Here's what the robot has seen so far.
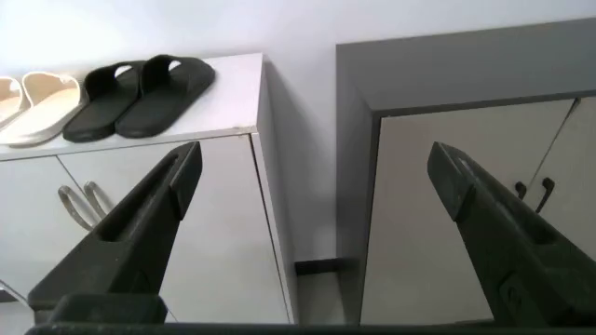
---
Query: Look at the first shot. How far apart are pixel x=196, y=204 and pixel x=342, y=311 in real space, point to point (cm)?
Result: 60.4
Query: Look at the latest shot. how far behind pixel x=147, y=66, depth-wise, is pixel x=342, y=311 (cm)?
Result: 41.3
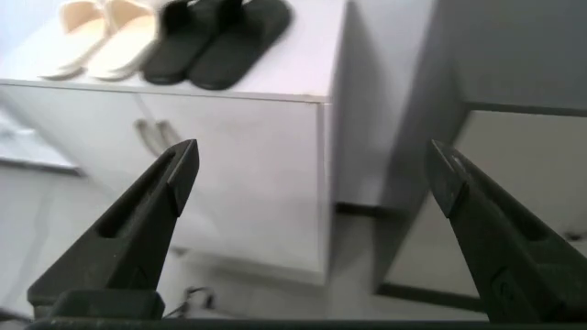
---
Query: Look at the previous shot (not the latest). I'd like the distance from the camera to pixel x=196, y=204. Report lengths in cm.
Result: 44.0
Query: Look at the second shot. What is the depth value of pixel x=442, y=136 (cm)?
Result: 38.5
